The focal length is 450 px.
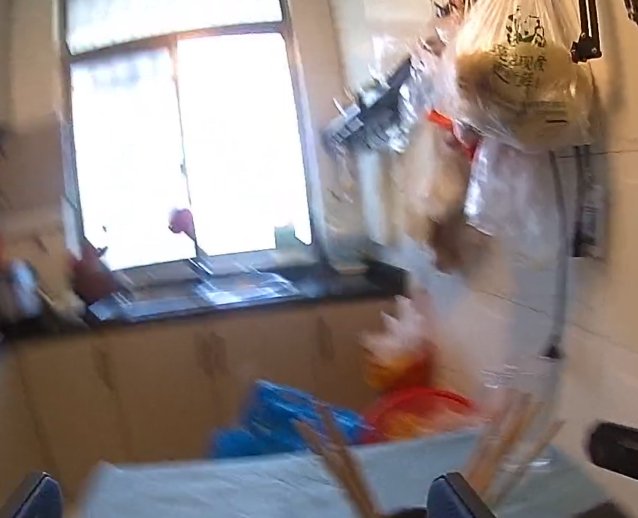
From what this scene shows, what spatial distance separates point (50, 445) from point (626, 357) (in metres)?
1.808

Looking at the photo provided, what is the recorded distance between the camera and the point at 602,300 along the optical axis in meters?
0.639

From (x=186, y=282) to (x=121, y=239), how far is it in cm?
39.7

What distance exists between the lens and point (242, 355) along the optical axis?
4.845 feet

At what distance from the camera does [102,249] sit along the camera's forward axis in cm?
170.5

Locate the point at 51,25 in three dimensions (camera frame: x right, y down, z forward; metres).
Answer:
(-1.249, -1.273, 1.738)

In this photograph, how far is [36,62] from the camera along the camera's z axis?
68.22 inches

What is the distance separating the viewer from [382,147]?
1.595 metres

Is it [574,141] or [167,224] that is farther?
[167,224]

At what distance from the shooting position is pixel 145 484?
1.744 ft

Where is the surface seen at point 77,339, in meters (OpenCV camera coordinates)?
(-0.835, 0.257, 1.364)

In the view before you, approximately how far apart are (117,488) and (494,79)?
80.7 cm

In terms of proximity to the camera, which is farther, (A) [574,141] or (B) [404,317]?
(B) [404,317]

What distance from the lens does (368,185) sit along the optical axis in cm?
180.5

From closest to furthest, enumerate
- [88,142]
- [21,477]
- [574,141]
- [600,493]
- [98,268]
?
[600,493], [574,141], [21,477], [98,268], [88,142]

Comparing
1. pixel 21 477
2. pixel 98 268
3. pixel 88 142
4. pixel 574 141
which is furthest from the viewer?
pixel 88 142

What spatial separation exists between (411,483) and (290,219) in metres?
1.650

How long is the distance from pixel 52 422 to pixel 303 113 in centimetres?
172.3

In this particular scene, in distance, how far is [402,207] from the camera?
130.9cm

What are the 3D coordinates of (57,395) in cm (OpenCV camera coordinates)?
(-94.7, 47.1, 135.7)

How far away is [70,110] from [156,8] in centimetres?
70.3

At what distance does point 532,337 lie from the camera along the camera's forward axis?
84.6 cm

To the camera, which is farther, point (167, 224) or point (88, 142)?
point (88, 142)
